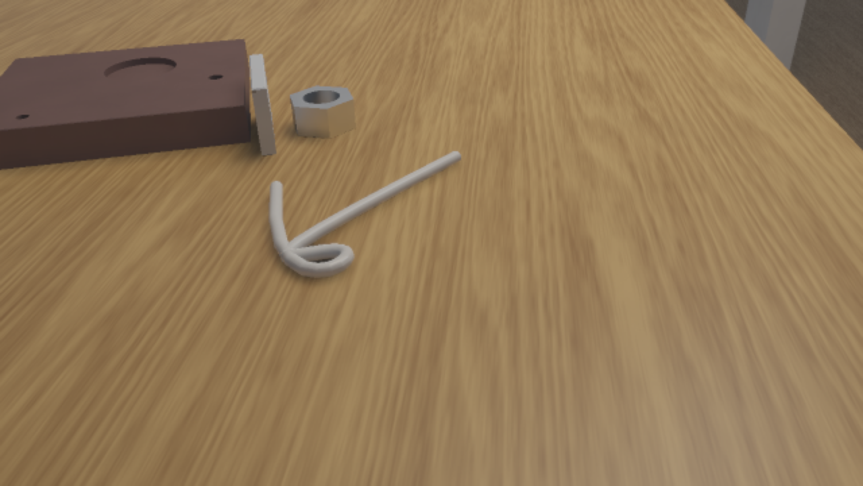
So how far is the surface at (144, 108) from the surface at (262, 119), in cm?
8

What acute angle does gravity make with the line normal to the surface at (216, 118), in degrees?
90

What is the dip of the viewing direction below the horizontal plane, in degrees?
32

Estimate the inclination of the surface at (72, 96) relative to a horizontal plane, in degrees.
0

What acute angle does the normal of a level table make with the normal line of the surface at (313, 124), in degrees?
90

